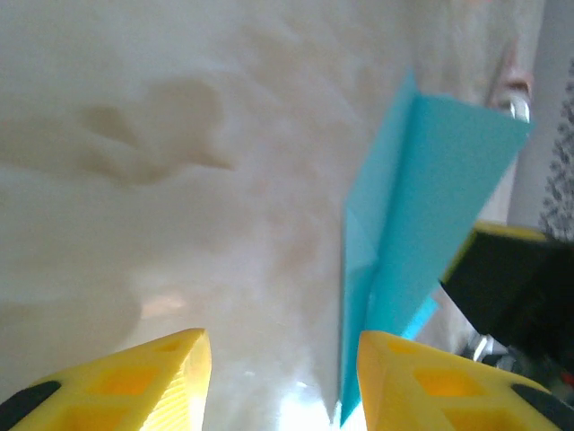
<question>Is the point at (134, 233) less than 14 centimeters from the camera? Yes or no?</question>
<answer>Yes.</answer>
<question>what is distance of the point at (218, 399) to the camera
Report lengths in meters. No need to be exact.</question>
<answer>0.13 meters.</answer>
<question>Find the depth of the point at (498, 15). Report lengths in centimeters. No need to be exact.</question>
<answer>32 centimeters.</answer>
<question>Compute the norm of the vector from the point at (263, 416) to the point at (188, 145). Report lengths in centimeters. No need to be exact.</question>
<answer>12 centimeters.</answer>
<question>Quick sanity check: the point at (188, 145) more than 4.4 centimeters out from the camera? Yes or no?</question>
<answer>Yes.</answer>
